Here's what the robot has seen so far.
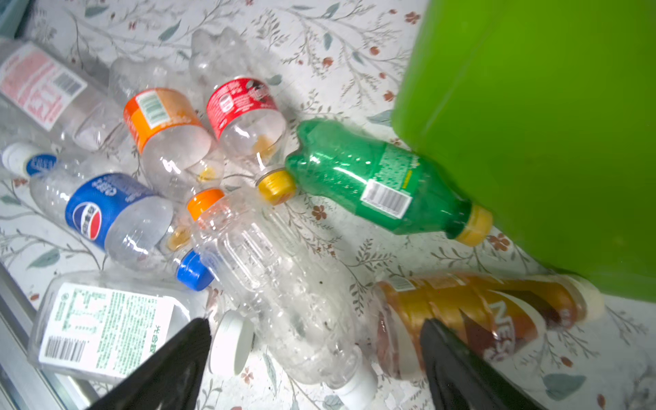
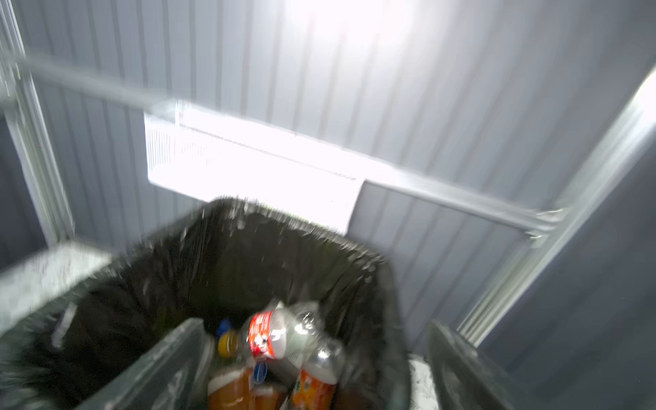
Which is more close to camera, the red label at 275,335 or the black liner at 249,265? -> The red label
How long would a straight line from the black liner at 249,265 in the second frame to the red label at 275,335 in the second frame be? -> Around 13.9 centimetres
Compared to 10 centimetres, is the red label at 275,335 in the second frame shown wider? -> Nope
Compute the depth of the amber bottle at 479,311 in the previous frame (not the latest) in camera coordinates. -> Around 14.3 centimetres
